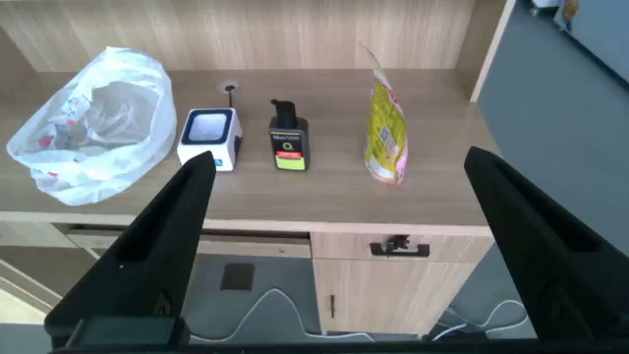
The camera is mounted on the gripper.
More than 10 centimeters wide: is that true of the open white plastic shopping bag?
[A] Yes
[B] No
A
Give me the depth of the yellow-green snack pouch.
[A] 104.7 centimeters
[B] 50.4 centimeters
[C] 217.7 centimeters
B
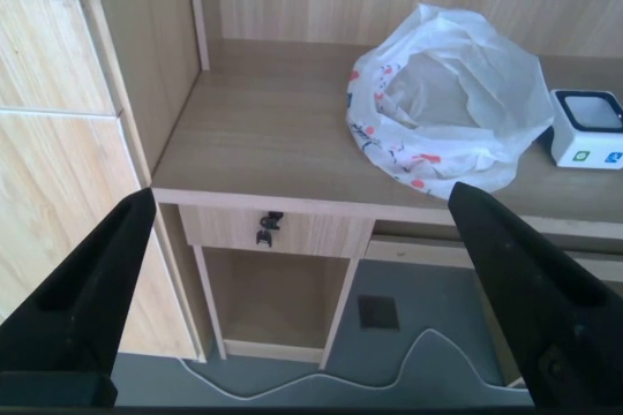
More than 60 centimeters wide: is that true of the bag?
[A] No
[B] Yes
A
Give me the depth of the bag.
[A] 64.2 centimeters
[B] 99.3 centimeters
[C] 153.7 centimeters
[D] 41.5 centimeters
A
